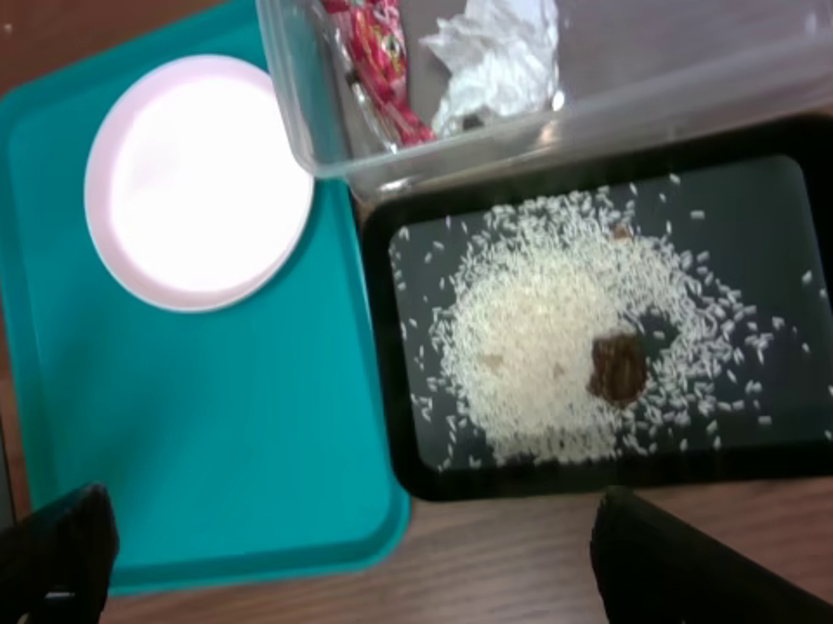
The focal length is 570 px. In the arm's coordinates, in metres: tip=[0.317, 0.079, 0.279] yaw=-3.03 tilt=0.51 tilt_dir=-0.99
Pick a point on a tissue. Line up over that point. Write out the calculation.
Tissue: pixel (491, 44)
Going straight down, the gripper lands at: (460, 373)
Error right in the image: about 0.022 m
Error up in the image: about 0.194 m
Image right, in the arm's axes = (cos(yaw), sin(yaw)) = (cos(-3.03), sin(-3.03)) = (-0.994, -0.111)
Image up, in the arm's axes = (-sin(yaw), cos(yaw)) = (0.111, -0.994)
Move = error right * image right + error up * image up = 0.022 * (-0.994, -0.111) + 0.194 * (0.111, -0.994) = (0.000, -0.195) m
Goal = tip + move = (0.317, 0.079) + (0.000, -0.195) = (0.317, -0.116) m
Distance to move = sqrt(0.000^2 + (-0.195)^2) = 0.195 m
Lined up already (within 0.02 m)? 0.195 >= 0.02, so no
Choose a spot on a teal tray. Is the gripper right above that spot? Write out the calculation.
Teal tray: pixel (203, 409)
Going straight down, the gripper lands at: (460, 373)
Error right in the image: about -0.189 m
Error up in the image: about -0.033 m
Image right, in the arm's axes = (cos(yaw), sin(yaw)) = (cos(-3.03), sin(-3.03)) = (-0.994, -0.111)
Image up, in the arm's axes = (-sin(yaw), cos(yaw)) = (0.111, -0.994)
Move = error right * image right + error up * image up = -0.189 * (-0.994, -0.111) + (-0.033) * (0.111, -0.994) = (0.184, 0.054) m
Goal = tip + move = (0.317, 0.079) + (0.184, 0.054) = (0.501, 0.133) m
Distance to move = sqrt(0.184^2 + 0.054^2) = 0.192 m
Lined up (within 0.02 m)? 0.192 >= 0.02, so no
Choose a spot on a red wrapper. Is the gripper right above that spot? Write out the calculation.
Red wrapper: pixel (377, 51)
Going straight down, the gripper lands at: (460, 373)
Error right in the image: about -0.052 m
Error up in the image: about 0.214 m
Image right, in the arm's axes = (cos(yaw), sin(yaw)) = (cos(-3.03), sin(-3.03)) = (-0.994, -0.111)
Image up, in the arm's axes = (-sin(yaw), cos(yaw)) = (0.111, -0.994)
Move = error right * image right + error up * image up = -0.052 * (-0.994, -0.111) + 0.214 * (0.111, -0.994) = (0.075, -0.207) m
Goal = tip + move = (0.317, 0.079) + (0.075, -0.207) = (0.392, -0.128) m
Distance to move = sqrt(0.075^2 + (-0.207)^2) = 0.220 m
Lined up (within 0.02 m)? 0.220 >= 0.02, so no
